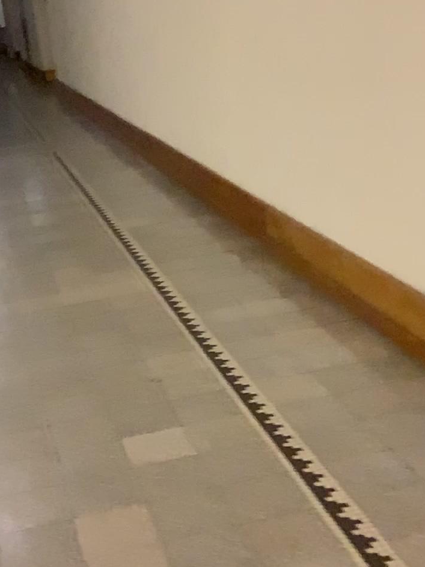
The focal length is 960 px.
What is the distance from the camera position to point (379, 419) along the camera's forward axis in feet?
9.50

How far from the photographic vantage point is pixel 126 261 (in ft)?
15.4

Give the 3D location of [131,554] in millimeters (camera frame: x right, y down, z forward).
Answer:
(-198, 657, 2321)

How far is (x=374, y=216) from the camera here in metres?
3.53

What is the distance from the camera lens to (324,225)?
13.2 feet

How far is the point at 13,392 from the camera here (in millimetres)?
3320

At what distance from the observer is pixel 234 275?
14.5 ft

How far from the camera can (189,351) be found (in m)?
3.54

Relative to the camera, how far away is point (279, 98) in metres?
4.25

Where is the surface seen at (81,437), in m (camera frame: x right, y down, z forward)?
(-0.41, 0.48, 2.95)

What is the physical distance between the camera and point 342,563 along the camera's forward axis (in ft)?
7.27

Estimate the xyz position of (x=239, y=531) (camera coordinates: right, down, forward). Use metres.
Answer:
(0.07, 0.61, 2.38)
